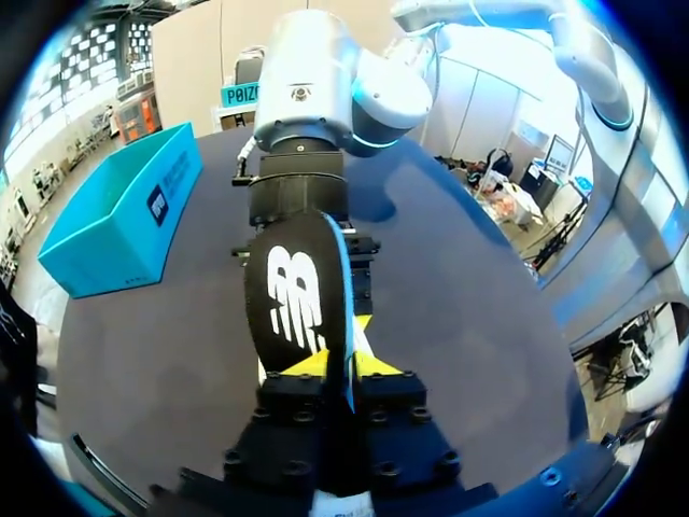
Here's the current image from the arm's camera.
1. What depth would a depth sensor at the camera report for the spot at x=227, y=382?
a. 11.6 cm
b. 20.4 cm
b. 20.4 cm
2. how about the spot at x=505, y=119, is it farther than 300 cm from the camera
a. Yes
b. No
b. No
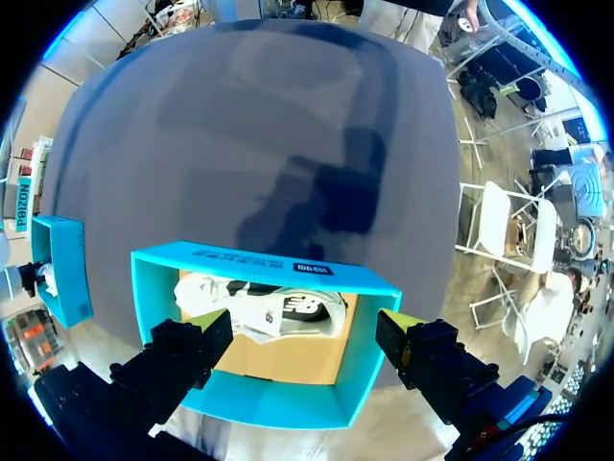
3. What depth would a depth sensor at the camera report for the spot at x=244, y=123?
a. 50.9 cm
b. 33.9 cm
b. 33.9 cm
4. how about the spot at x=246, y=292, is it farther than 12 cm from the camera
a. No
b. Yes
b. Yes
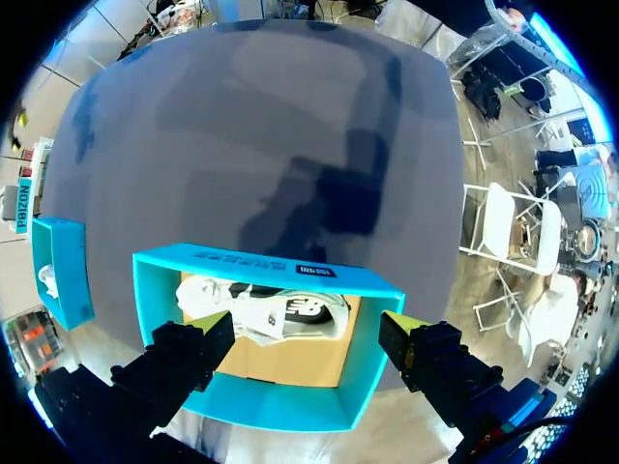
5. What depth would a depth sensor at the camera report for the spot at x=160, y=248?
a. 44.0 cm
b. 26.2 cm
b. 26.2 cm
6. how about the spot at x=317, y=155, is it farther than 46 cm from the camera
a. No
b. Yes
a. No
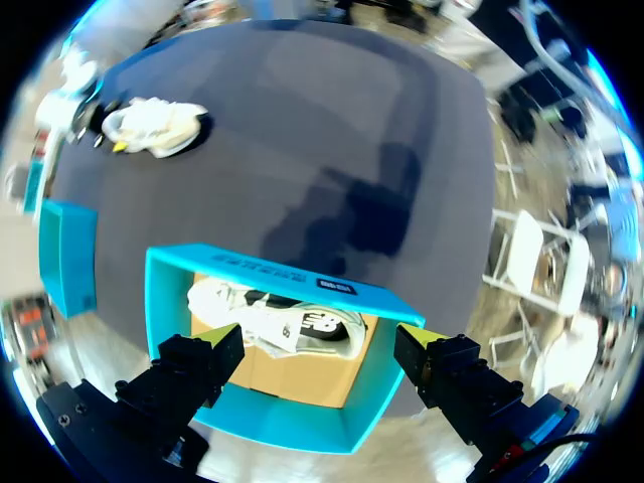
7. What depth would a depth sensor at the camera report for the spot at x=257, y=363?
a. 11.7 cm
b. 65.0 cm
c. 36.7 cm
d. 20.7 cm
c. 36.7 cm
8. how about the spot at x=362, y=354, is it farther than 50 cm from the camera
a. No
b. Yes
a. No
